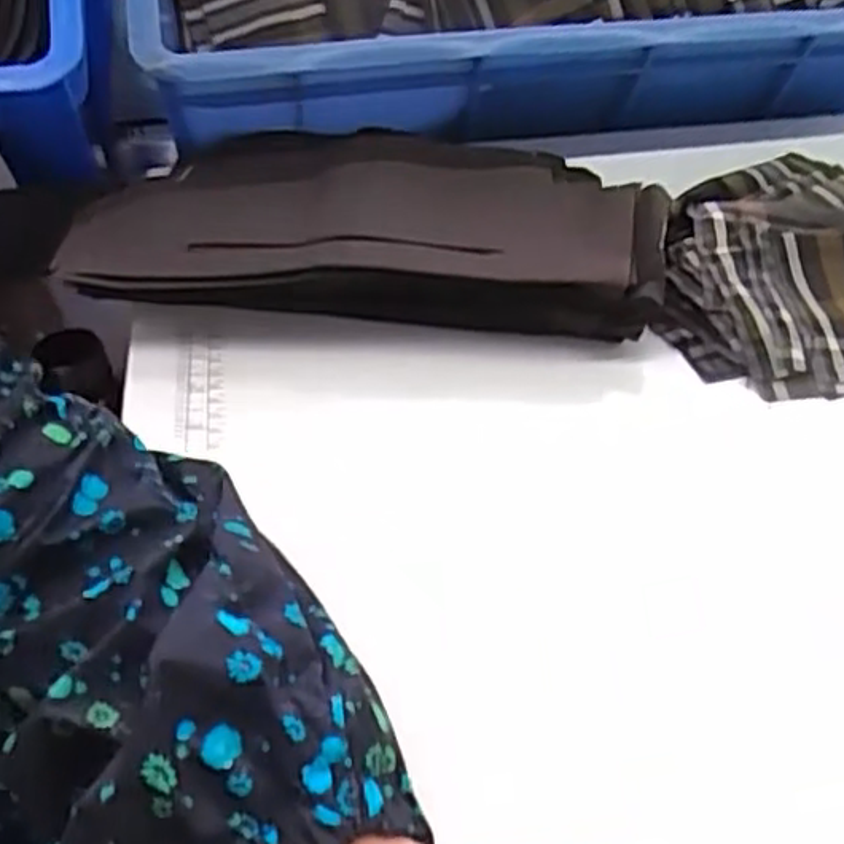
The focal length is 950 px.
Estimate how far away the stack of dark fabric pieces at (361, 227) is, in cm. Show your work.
Edge pixels: (73, 223), (665, 270)
Real span ≈ 32.7 cm
Span in pixels = √((665 - 73)² + (270 - 223)²) = 594 px
Depth = focal length × real span / span in pixels = 950 × 32.7 / 594 = 52.3 cm
